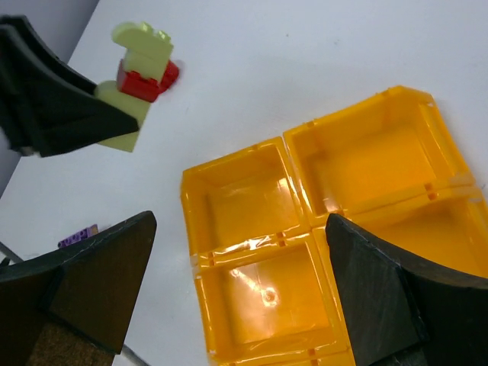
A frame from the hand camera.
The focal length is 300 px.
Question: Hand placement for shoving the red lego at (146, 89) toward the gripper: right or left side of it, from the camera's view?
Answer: left

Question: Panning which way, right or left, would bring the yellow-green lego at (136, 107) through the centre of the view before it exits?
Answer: left

